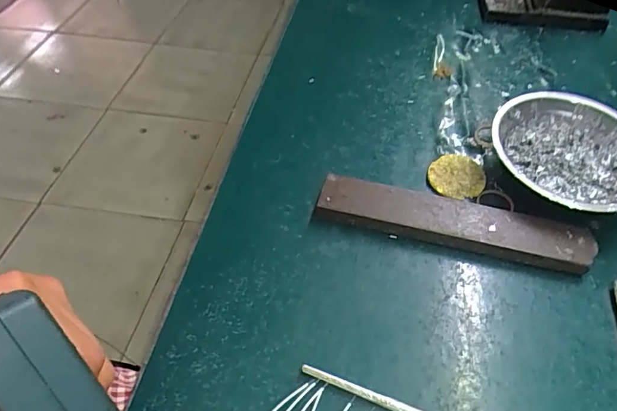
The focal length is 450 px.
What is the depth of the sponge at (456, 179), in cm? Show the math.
Edge pixels: (426, 177), (486, 177)
Actual size ≈ 4.8 cm
Apparent size = 486 − 426 = 60 px
Distance = focal length × actual size / apparent size = 450 × 4.8 / 60 = 36.0 cm
